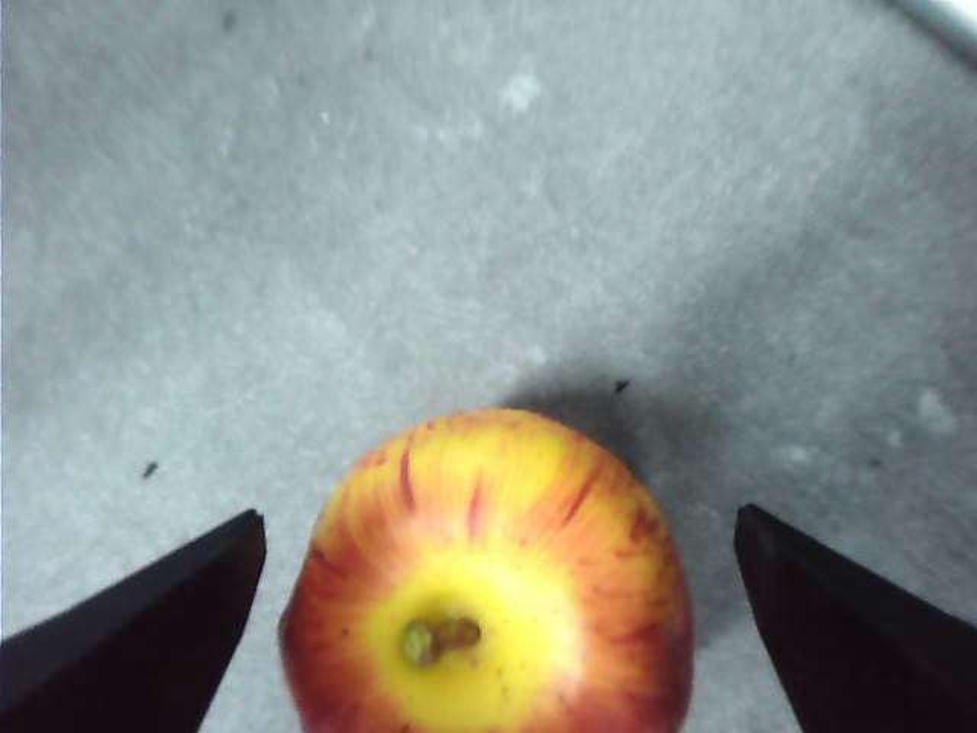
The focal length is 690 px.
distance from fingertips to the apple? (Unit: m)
Roughly 0.023 m.
